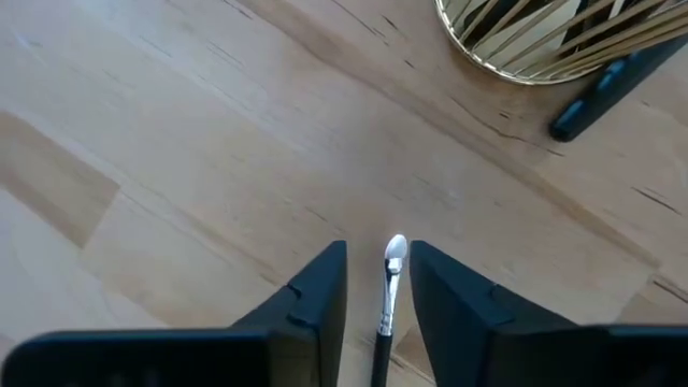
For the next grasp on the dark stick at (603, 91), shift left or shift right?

Right

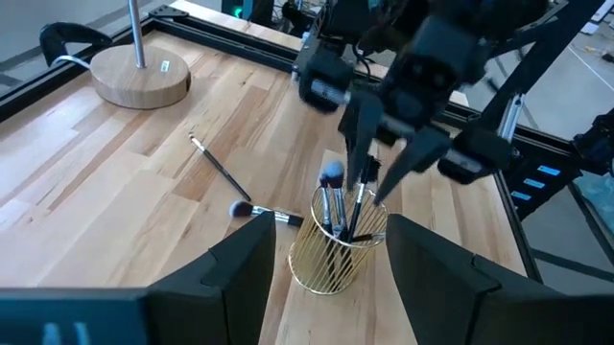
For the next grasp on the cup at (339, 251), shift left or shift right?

Right

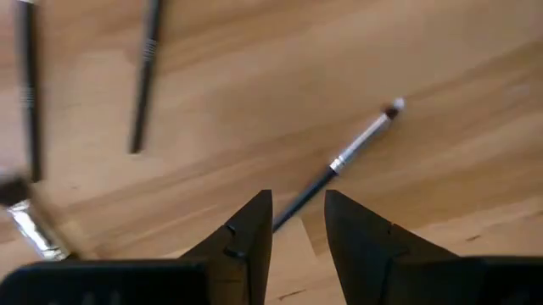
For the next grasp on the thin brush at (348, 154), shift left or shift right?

Right

